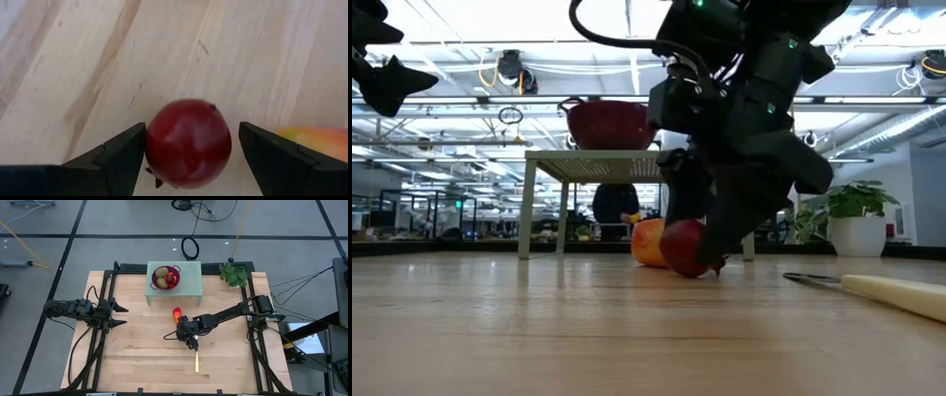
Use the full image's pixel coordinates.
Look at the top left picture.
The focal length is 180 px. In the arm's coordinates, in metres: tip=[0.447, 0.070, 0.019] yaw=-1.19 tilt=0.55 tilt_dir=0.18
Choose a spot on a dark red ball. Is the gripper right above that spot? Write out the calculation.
Dark red ball: pixel (188, 142)
Spot straight below the gripper: (192, 128)
Gap right in the picture ~ -0.007 m
Gap up in the picture ~ -0.008 m
Picture right, in the arm's axes = (cos(yaw), sin(yaw)) = (cos(-1.19), sin(-1.19)) = (0.372, -0.928)
Picture up, in the arm's axes = (-sin(yaw), cos(yaw)) = (0.928, 0.372)
Move = gap right * picture right + gap up * picture up = -0.007 * (0.372, -0.928) + (-0.008) * (0.928, 0.372) = (-0.010, 0.004) m
New position = tip + move = (0.447, 0.070) + (-0.010, 0.004) = (0.437, 0.074) m
Length of the move = sqrt((-0.010)**2 + 0.004**2) = 0.011 m
Lined up (within 0.02 m)? 0.011 < 0.02, so yes
